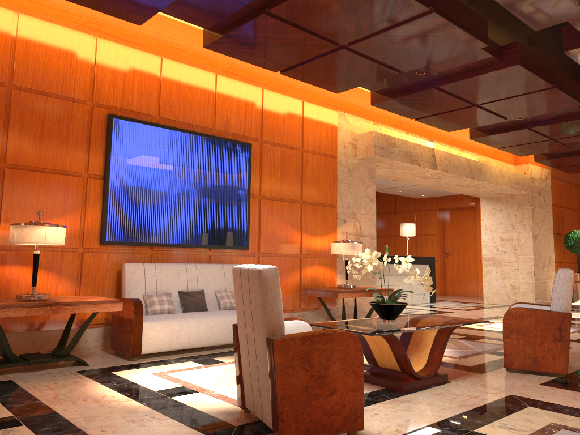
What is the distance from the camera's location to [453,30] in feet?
16.3

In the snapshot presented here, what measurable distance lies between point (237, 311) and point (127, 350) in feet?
7.26

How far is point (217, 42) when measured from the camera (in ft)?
17.5

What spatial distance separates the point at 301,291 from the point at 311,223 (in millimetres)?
1072

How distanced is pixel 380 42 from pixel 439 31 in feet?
2.00

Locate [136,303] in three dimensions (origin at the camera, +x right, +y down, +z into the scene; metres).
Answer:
(-1.51, 1.05, 4.94)

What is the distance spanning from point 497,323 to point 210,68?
625cm

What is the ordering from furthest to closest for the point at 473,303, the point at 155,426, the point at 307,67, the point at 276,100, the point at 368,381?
the point at 473,303, the point at 276,100, the point at 307,67, the point at 368,381, the point at 155,426

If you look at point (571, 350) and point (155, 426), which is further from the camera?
point (571, 350)

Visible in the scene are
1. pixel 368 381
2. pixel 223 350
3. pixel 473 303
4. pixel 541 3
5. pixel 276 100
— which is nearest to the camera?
pixel 368 381

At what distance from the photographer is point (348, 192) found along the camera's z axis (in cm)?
833

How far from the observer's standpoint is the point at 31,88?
5121 millimetres

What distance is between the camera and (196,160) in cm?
630

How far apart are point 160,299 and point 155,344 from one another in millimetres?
529

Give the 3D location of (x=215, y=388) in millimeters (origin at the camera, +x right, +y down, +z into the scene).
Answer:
(-575, 1478, 3876)

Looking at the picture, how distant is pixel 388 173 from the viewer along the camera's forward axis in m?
9.93

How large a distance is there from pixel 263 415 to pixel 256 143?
182 inches

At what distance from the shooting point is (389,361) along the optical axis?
160 inches

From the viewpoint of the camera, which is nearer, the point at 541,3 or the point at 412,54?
the point at 541,3

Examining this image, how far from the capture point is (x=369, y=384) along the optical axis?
13.5 feet

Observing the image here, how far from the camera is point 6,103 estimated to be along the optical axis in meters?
4.96

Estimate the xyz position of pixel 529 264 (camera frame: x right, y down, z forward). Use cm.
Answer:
(584, 163, 1224)

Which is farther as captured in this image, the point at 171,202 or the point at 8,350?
the point at 171,202
